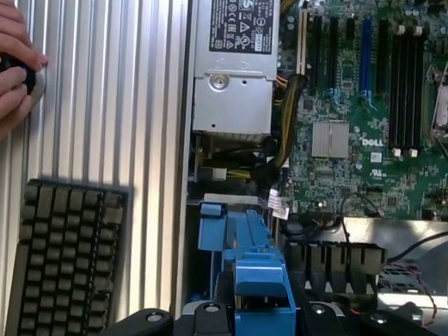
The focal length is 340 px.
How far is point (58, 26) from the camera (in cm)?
44.9
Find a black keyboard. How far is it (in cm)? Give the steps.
Location: (70, 233)
Edge pixels: (14, 267), (115, 282)
Size in the image = √((115 − 14)² + (282 − 267)²) = 102 px
Actual size ≈ 12.4 cm
Distance from the camera = focal length × actual size / size in the image = 340 × 12.4 / 102 = 41.3 cm
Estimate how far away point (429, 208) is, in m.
0.418
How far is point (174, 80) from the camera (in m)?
0.446
